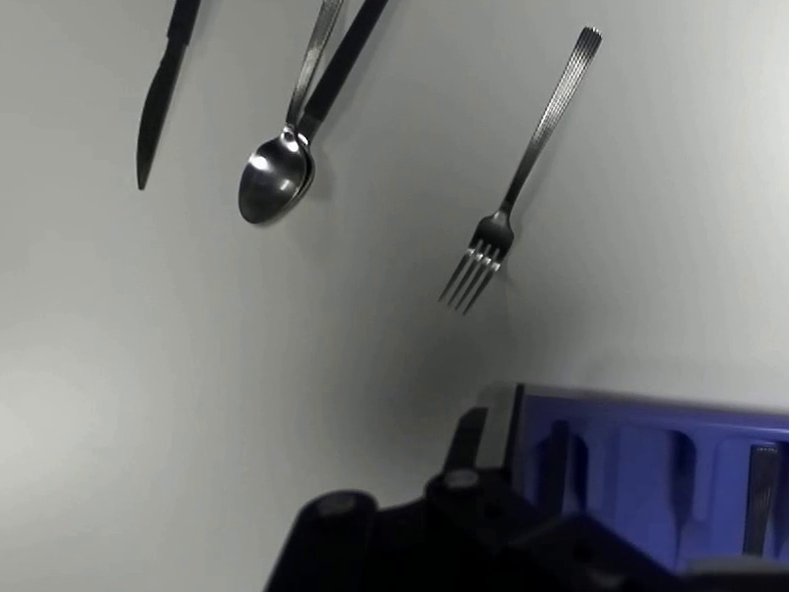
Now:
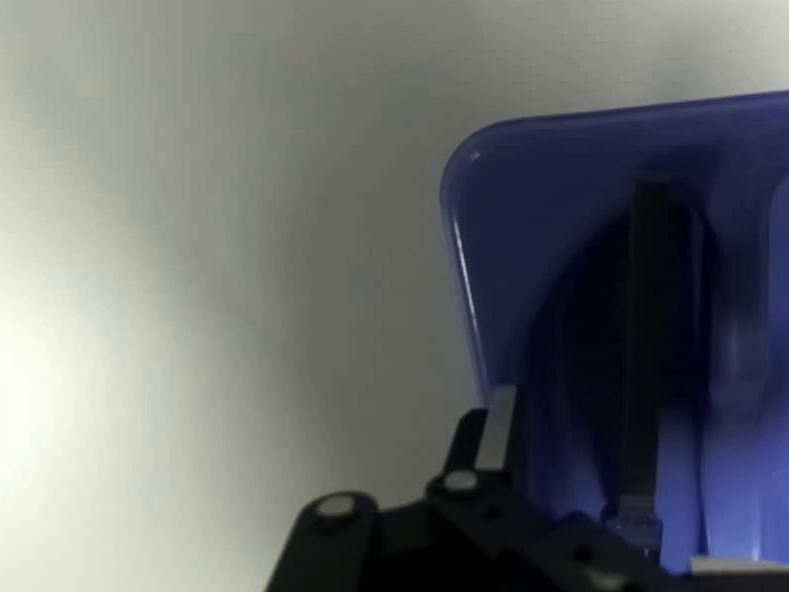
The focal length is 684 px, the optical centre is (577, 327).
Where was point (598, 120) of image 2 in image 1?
[548, 401]
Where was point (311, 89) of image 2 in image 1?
[443, 355]
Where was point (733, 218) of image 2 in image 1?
[592, 444]
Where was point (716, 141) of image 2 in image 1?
[587, 416]
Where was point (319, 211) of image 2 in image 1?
[433, 402]
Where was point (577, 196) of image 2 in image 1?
[536, 426]
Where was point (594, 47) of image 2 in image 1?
[559, 362]
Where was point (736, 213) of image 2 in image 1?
[593, 442]
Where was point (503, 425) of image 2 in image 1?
on the gripper
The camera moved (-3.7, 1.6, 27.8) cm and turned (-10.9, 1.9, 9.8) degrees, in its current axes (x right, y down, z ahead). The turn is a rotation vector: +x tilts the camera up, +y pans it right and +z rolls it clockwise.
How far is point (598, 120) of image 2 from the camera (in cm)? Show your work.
Same point in image 1: (548, 401)
Lens distortion: small
Corrected for the turn = (548, 401) rotated by (10.9, -1.9, -9.8) degrees = (527, 277)
Shift in y = 277 - 120 = 157 px
Pixels from centre = 277 - 327 = -50 px
Depth = (focal length * move down - pixels from centre * move ahead) / shift = (684 * 1.6 - (-50) * 27.8) / 157 = (1094.4 - (-1390)) / 157 = 2484.4 / 157 = 15.8 cm
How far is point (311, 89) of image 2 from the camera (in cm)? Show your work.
Same point in image 1: (443, 355)
Lens distortion: small
Corrected for the turn = (443, 355) rotated by (10.9, -1.9, -9.8) degrees = (414, 249)
Shift in y = 249 - 89 = 160 px
Pixels from centre = 249 - 327 = -78 px
Depth = (focal length * move down - pixels from centre * move ahead) / shift = (684 * 1.6 - (-78) * 27.8) / 160 = (1094.4 - (-2168.4)) / 160 = 3262.8 / 160 = 20.4 cm
